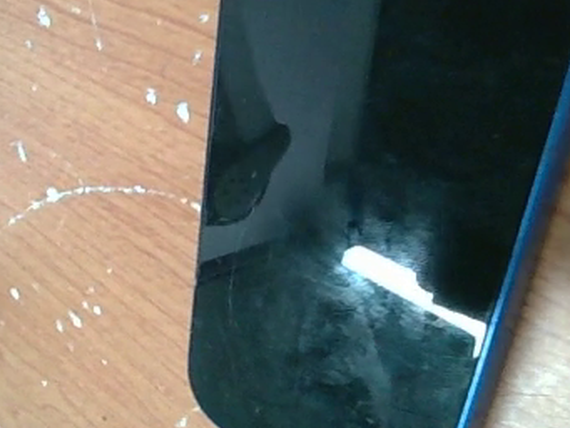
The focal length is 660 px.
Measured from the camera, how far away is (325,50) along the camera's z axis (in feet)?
0.366

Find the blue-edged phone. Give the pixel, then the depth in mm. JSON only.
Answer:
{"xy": [388, 166], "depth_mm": 107}

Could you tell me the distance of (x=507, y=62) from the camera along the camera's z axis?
0.292 feet

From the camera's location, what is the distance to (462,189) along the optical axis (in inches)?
3.85

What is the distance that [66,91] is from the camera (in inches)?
7.43

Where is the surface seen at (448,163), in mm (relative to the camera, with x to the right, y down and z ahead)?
(25, -8, 99)

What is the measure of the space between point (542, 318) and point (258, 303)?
5.9cm

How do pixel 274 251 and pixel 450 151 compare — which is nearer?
pixel 450 151

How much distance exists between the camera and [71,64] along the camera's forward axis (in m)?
0.184

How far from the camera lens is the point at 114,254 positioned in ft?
0.617

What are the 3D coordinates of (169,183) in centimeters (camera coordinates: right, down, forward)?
(-2.8, -0.8, 16.4)

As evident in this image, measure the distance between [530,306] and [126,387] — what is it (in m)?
0.134

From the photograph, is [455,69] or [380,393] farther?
[380,393]

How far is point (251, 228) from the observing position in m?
0.134

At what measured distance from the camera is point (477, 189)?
9.6 cm

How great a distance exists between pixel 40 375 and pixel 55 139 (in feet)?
0.302

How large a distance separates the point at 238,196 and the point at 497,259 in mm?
58

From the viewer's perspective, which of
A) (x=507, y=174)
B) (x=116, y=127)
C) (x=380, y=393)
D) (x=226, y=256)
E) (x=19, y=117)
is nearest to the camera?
(x=507, y=174)
